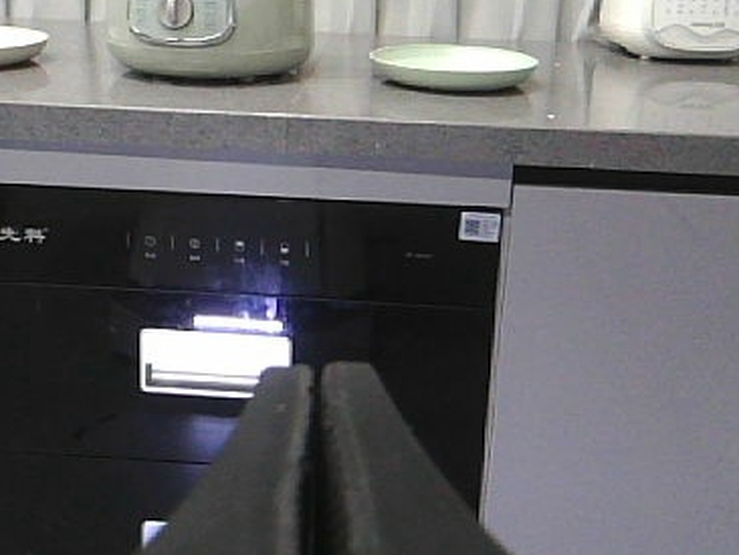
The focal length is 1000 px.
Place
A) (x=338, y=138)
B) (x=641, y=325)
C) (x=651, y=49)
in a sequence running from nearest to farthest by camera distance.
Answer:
1. (x=338, y=138)
2. (x=641, y=325)
3. (x=651, y=49)

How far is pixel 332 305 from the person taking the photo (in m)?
1.063

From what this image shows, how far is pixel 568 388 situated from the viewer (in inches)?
42.68

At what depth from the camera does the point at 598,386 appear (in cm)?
108.1

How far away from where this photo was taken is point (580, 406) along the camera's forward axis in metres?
1.092

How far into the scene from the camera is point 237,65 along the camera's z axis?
1.082 meters

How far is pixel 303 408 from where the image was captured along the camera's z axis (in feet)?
0.340

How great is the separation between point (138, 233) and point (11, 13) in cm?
76.7

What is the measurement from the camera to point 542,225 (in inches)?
39.99

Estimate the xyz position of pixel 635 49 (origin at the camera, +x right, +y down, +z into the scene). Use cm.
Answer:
(37.1, -32.0, 139.7)

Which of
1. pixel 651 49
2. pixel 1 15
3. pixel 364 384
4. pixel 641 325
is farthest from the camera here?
pixel 1 15

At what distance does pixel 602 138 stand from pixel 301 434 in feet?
3.001

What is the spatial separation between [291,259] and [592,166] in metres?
0.318

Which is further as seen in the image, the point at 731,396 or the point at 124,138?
the point at 731,396

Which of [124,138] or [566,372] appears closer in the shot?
[124,138]

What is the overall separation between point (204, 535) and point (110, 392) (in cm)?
107.1

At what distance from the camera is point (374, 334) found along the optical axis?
1.074 m

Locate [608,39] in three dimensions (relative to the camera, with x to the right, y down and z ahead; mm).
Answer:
(351, -350, 1463)

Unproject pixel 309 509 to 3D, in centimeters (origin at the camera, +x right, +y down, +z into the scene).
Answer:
(-0.6, 2.2, 9.9)

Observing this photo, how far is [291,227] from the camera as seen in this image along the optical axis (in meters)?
1.030

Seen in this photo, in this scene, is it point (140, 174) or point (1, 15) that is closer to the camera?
point (140, 174)

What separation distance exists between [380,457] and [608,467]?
1071mm

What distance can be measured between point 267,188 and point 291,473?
93.4cm
